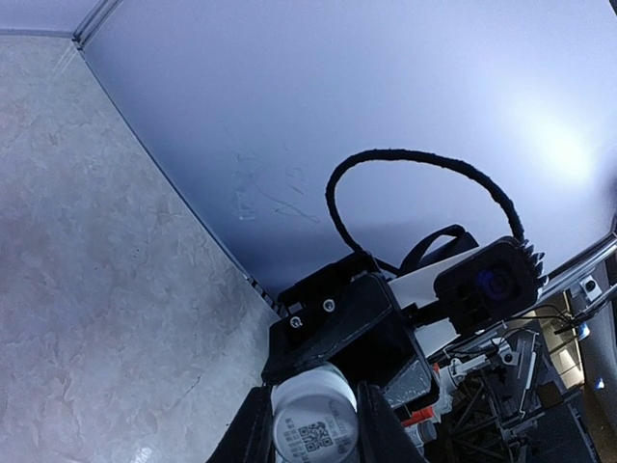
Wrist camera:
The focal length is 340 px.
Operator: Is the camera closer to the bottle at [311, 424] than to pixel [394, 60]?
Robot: yes
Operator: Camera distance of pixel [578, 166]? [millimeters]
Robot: 521 millimeters
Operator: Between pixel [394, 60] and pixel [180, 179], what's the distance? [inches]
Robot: 18.1 inches
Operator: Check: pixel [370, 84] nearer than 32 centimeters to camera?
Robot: no
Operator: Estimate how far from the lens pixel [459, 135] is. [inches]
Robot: 21.4 inches
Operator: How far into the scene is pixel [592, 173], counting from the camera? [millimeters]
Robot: 519 millimeters
